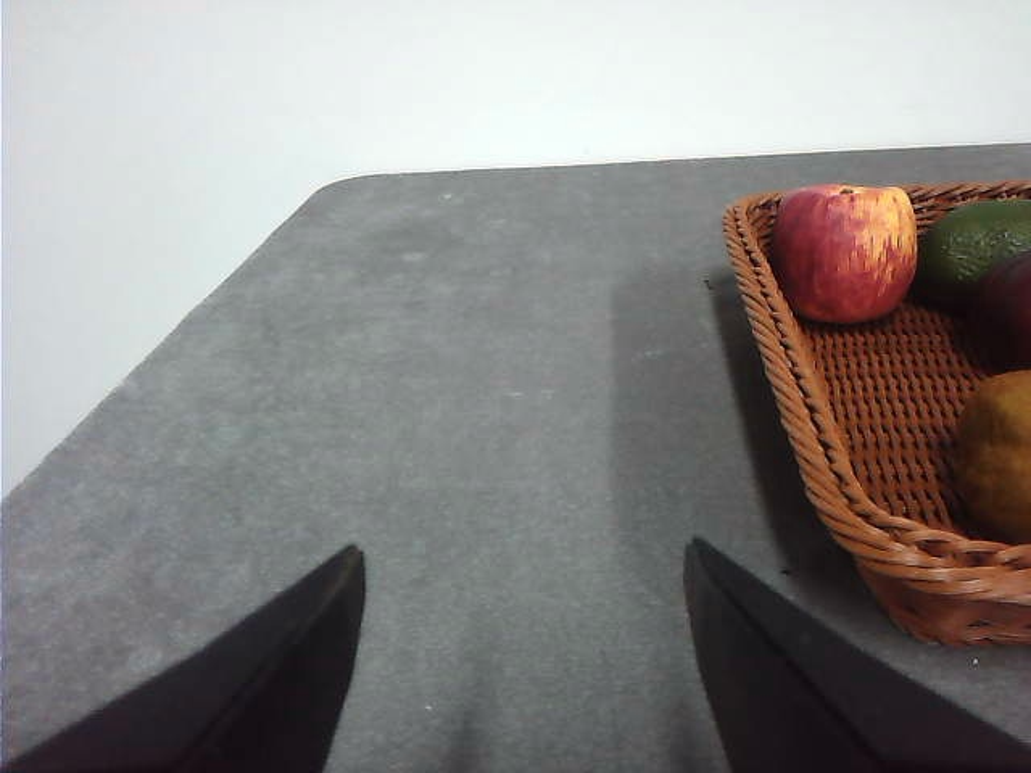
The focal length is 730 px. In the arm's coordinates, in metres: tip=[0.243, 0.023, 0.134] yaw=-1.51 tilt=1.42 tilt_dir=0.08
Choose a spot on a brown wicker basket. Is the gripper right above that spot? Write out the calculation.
Brown wicker basket: at (872, 395)
Going straight down, the gripper lands: below the image
Gap right in the image ≈ 0.148 m
Gap up in the image ≈ 0.198 m
Image right, in the arm's axes = (cos(yaw), sin(yaw)) = (cos(-1.51), sin(-1.51)) = (0.061, -0.998)
Image up, in the arm's axes = (-sin(yaw), cos(yaw)) = (0.998, 0.061)
Move = gap right × image right + gap up × image up = 0.148 × (0.061, -0.998) + 0.198 × (0.998, 0.061) = (0.207, -0.136) m
New position = tip + move = (0.243, 0.023) + (0.207, -0.136) = (0.450, -0.113) m
Distance to move = √(0.207² + (-0.136)²) = 0.248 m
Lined up (within 0.02 m)? 0.248 ≥ 0.02, so no
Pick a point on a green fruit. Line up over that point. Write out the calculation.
Green fruit: at (978, 234)
Going straight down, the gripper lands: below the image
Gap right in the image ≈ 0.219 m
Gap up in the image ≈ 0.262 m
Image right, in the arm's axes = (cos(yaw), sin(yaw)) = (cos(-1.51), sin(-1.51)) = (0.061, -0.998)
Image up, in the arm's axes = (-sin(yaw), cos(yaw)) = (0.998, 0.061)
Move = gap right × image right + gap up × image up = 0.219 × (0.061, -0.998) + 0.262 × (0.998, 0.061) = (0.275, -0.203) m
New position = tip + move = (0.243, 0.023) + (0.275, -0.203) = (0.518, -0.180) m
Distance to move = √(0.275² + (-0.203)²) = 0.342 m
Lined up before the move (within 0.02 m)? 0.342 ≥ 0.02, so no
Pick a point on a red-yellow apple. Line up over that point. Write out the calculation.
Red-yellow apple: at (843, 264)
Going straight down, the gripper lands: below the image
Gap right in the image ≈ 0.147 m
Gap up in the image ≈ 0.247 m
Image right, in the arm's axes = (cos(yaw), sin(yaw)) = (cos(-1.51), sin(-1.51)) = (0.061, -0.998)
Image up, in the arm's axes = (-sin(yaw), cos(yaw)) = (0.998, 0.061)
Move = gap right × image right + gap up × image up = 0.147 × (0.061, -0.998) + 0.247 × (0.998, 0.061) = (0.255, -0.132) m
New position = tip + move = (0.243, 0.023) + (0.255, -0.132) = (0.498, -0.109) m
Distance to move = √(0.255² + (-0.132)²) = 0.287 m
Lined up before the move (within 0.02 m)? 0.287 ≥ 0.02, so no
